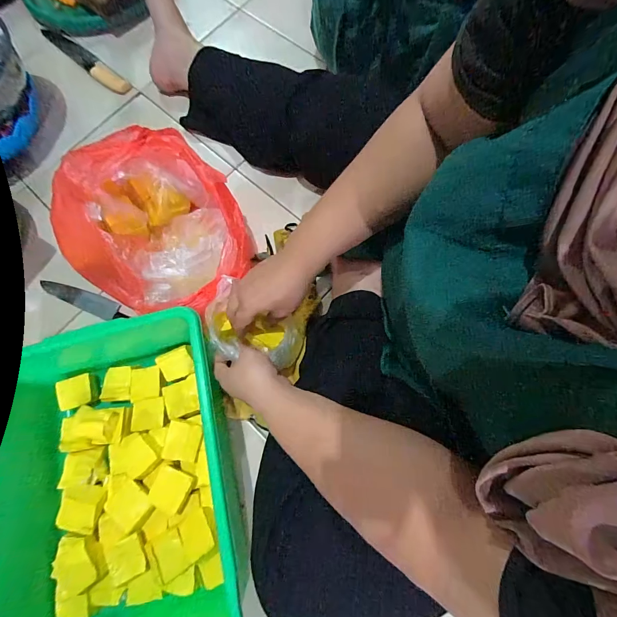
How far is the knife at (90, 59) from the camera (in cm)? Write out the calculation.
Edges: (42, 27), (126, 94)
True size across the view ≈ 22.9 cm
Size in pixels = sqrt((126 - 42)^2 + (94 - 27)^2) = 107 px
Focal length ≈ 330 px
Depth = focal length * true size / size in pixels = 330 * 22.9 / 107 = 70.6 cm
